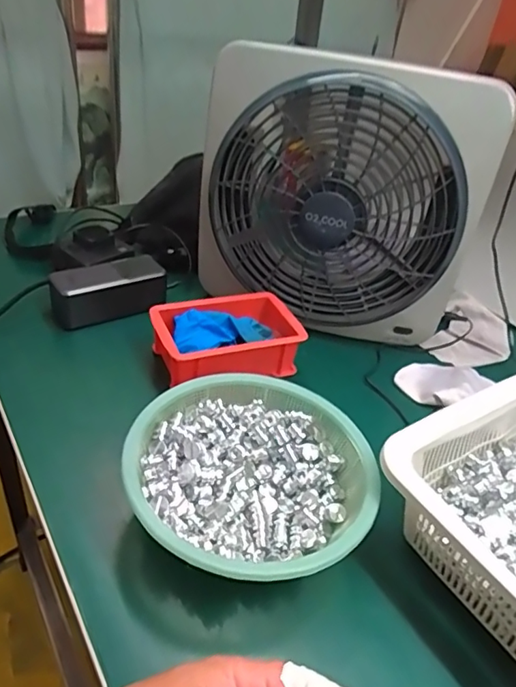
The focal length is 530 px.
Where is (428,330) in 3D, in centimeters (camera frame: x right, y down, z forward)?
(20.4, -1.5, 63.8)

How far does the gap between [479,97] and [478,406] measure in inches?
11.94

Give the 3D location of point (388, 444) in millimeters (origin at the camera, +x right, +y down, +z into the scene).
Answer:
(96, 75, 389)

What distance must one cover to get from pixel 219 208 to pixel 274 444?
0.30 meters

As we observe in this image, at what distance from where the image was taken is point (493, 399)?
44.8 cm

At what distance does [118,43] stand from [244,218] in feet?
3.43

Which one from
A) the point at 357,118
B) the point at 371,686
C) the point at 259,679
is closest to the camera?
the point at 259,679

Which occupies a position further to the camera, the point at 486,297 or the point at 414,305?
the point at 486,297

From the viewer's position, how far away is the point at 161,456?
407 mm

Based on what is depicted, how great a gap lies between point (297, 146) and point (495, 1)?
7.987 feet

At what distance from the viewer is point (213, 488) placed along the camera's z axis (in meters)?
0.40

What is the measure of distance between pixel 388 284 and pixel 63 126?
1.21m

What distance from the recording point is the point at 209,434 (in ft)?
1.45

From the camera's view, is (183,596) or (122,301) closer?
(183,596)

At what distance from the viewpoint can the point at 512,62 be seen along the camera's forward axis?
6.825 ft

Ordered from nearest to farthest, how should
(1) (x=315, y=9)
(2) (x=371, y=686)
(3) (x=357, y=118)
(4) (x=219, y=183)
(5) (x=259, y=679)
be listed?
(5) (x=259, y=679), (2) (x=371, y=686), (3) (x=357, y=118), (4) (x=219, y=183), (1) (x=315, y=9)

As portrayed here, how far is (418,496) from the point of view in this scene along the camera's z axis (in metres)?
0.37

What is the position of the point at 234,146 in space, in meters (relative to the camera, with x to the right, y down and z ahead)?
(-0.026, -0.212, 0.565)

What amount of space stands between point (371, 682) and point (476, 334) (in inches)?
18.09

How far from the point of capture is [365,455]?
1.369 feet

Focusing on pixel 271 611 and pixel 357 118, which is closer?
pixel 271 611

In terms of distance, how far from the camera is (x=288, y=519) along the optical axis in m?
0.41

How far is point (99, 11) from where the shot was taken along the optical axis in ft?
4.87
